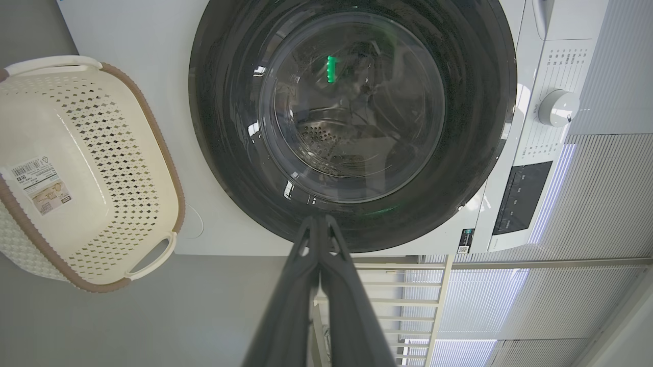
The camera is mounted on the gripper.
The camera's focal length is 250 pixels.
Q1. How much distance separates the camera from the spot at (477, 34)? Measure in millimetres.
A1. 283 mm

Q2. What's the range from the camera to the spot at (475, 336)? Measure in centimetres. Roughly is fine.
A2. 165 cm

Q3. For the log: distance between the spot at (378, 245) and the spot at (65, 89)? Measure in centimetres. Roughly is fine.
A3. 52 cm

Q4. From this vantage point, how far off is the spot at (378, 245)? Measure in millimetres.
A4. 434 mm

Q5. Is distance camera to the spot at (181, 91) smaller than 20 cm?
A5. nope

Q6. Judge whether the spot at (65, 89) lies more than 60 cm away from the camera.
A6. nope

